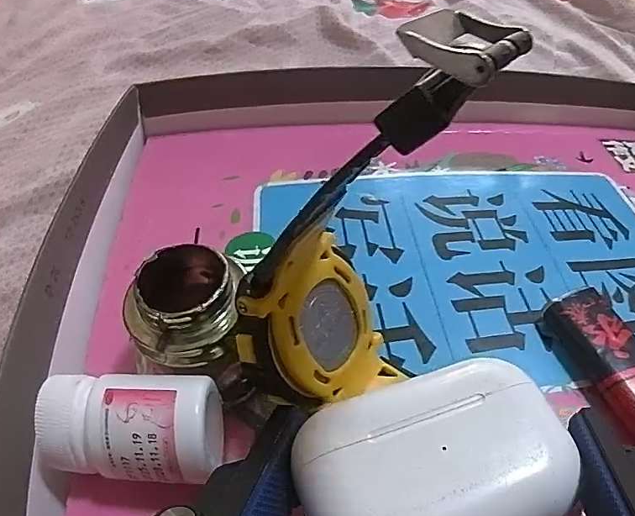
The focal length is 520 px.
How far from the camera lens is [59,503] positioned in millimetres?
118

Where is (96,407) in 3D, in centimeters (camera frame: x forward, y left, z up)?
(11.4, 5.5, -3.4)

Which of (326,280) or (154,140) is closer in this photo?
(326,280)

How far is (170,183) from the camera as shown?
0.728ft

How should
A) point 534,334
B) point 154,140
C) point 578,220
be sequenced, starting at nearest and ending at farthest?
1. point 534,334
2. point 578,220
3. point 154,140

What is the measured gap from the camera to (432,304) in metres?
0.168

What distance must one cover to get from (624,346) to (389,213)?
0.340 ft

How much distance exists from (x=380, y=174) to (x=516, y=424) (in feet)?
0.483

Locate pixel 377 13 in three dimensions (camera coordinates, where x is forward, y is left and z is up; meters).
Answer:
(0.385, -0.040, 0.197)

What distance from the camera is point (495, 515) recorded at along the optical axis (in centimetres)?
8.5

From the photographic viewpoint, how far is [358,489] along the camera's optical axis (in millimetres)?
91

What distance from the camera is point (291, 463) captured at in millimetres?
103

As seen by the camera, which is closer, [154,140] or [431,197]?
[431,197]

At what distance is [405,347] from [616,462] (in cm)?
8.1

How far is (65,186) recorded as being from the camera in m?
0.224

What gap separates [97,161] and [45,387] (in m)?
0.106

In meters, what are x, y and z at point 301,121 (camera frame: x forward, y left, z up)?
(0.254, 0.009, 0.068)

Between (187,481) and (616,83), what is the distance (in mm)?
286

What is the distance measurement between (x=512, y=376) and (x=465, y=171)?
139 mm

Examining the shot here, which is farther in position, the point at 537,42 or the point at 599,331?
the point at 537,42

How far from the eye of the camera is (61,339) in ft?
0.486

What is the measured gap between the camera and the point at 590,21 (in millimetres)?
445

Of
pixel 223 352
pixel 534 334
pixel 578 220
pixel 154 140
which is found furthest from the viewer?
pixel 154 140
